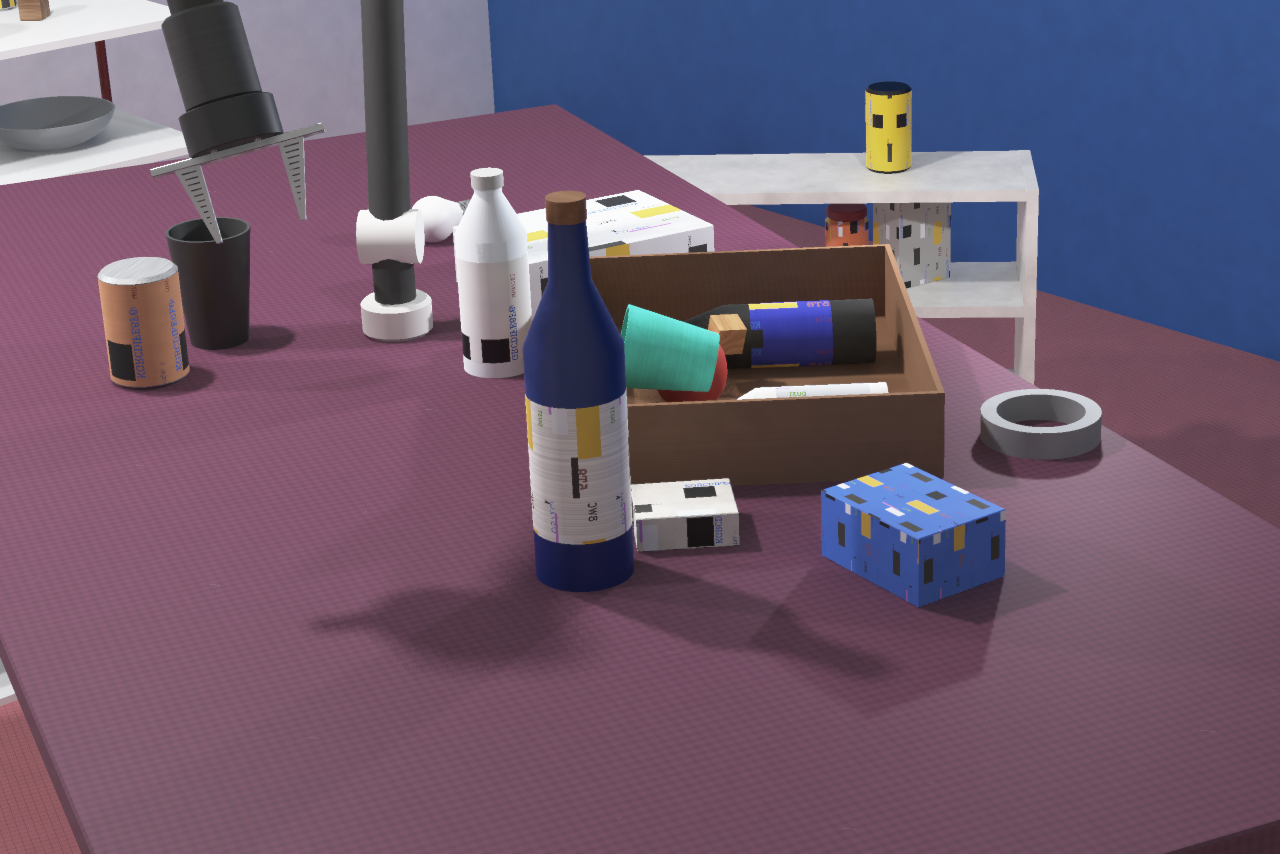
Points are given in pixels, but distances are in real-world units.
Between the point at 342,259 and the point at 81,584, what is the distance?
806 millimetres

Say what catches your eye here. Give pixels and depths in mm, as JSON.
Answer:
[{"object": "cup", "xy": [213, 280], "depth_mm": 2327}, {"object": "box", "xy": [684, 515], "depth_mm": 1882}]

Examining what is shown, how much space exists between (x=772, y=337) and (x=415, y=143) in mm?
965

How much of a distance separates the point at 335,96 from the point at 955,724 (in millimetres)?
4773

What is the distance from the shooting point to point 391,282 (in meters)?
2.350

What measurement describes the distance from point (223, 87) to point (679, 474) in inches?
19.46

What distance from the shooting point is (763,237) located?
2627 mm

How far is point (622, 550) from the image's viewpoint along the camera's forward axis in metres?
1.832

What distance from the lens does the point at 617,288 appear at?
2.354 metres

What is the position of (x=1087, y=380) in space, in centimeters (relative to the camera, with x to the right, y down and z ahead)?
(86.2, -9.0, 464.0)

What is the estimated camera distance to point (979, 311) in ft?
11.352

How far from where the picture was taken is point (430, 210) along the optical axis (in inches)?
103.40

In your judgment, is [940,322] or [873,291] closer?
[873,291]

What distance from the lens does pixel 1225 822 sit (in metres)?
1.492

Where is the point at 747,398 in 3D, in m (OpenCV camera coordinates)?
(0.091, -0.024, 2.029)

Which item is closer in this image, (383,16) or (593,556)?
(593,556)

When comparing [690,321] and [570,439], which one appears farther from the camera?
[690,321]

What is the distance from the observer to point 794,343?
221.4 centimetres
